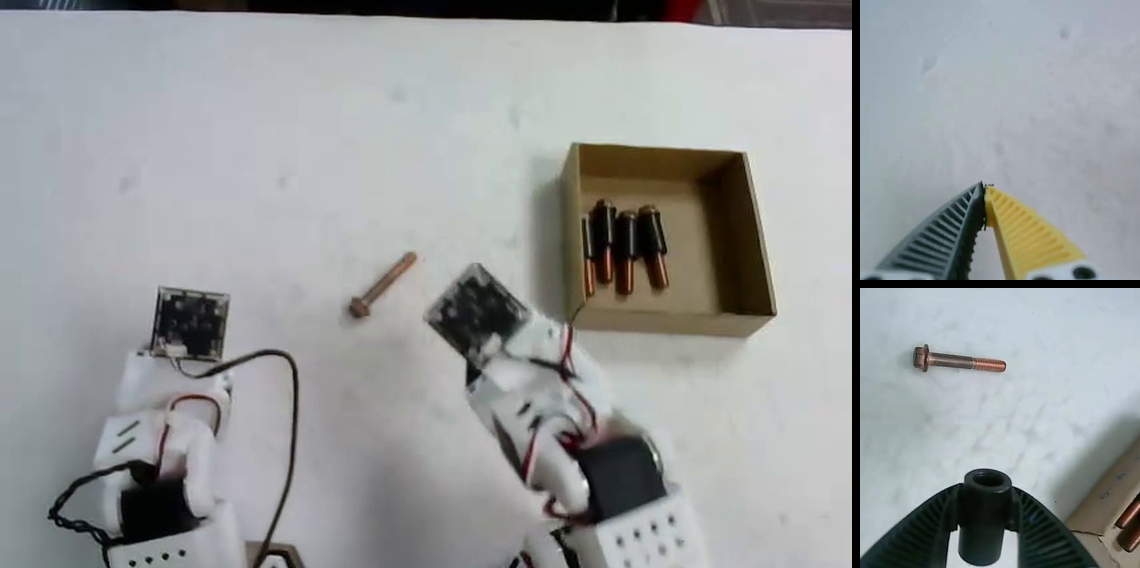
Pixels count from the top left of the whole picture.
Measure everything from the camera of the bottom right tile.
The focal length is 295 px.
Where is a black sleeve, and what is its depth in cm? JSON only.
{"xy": [985, 524], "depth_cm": 12.2}
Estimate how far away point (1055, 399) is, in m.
0.262
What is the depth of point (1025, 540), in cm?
9.4
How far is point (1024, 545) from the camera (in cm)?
9.1
